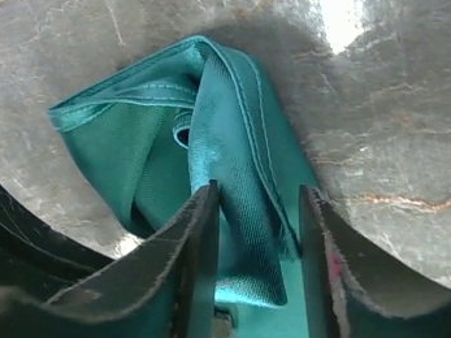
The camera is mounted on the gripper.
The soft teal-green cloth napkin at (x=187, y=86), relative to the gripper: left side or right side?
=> Left.
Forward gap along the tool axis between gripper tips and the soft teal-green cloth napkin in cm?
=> 4.3 centimeters.
